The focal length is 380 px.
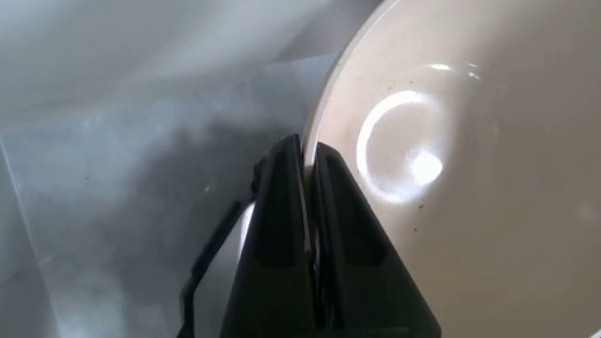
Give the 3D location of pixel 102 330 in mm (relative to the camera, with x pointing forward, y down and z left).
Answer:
(675, 304, 374)

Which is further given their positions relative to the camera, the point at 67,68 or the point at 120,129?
the point at 120,129

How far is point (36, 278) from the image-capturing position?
60.3 centimetres

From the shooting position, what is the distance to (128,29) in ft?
0.846

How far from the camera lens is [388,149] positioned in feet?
0.563

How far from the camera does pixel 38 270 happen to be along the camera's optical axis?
0.622m

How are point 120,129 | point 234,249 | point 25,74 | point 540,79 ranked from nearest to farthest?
point 540,79
point 25,74
point 234,249
point 120,129

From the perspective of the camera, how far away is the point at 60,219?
63.0 centimetres

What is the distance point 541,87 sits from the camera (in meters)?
0.163

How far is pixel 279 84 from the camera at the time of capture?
0.754 m

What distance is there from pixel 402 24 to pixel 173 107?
61.6cm

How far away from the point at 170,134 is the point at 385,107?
1.943ft

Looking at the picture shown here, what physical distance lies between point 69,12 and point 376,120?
18.5 centimetres

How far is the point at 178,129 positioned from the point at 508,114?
2.009ft

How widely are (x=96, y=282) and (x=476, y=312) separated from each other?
68.9cm

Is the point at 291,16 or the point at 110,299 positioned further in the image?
the point at 110,299

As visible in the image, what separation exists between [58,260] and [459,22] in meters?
0.725

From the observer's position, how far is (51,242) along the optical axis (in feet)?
2.058

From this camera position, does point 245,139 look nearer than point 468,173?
No

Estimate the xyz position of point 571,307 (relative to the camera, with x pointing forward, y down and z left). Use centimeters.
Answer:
(15.2, 5.4, -10.6)

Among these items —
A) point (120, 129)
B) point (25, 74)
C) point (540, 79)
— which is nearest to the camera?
point (540, 79)

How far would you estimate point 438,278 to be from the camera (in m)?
0.170

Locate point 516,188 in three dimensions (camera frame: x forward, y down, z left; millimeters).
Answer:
(174, 9, -96)
